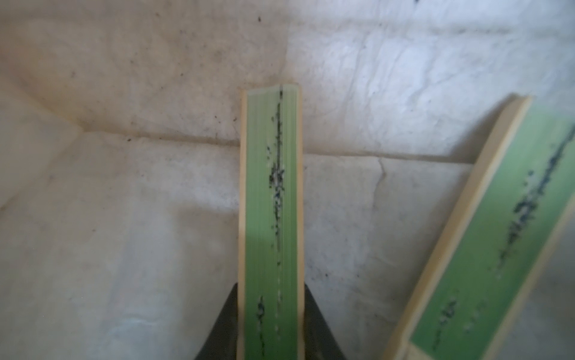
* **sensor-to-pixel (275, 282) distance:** 78 millimetres
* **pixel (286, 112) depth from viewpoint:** 80 millimetres
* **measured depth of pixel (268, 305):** 77 millimetres
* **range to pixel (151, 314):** 103 millimetres
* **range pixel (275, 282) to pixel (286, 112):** 62 millimetres
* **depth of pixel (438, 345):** 79 millimetres
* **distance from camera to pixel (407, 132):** 92 millimetres
